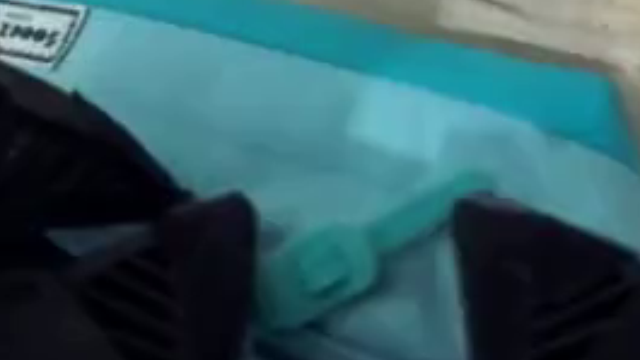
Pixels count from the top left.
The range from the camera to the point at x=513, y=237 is 170 mm.
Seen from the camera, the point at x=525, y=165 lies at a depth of 218 mm.
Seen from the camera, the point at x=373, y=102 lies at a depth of 222 mm.
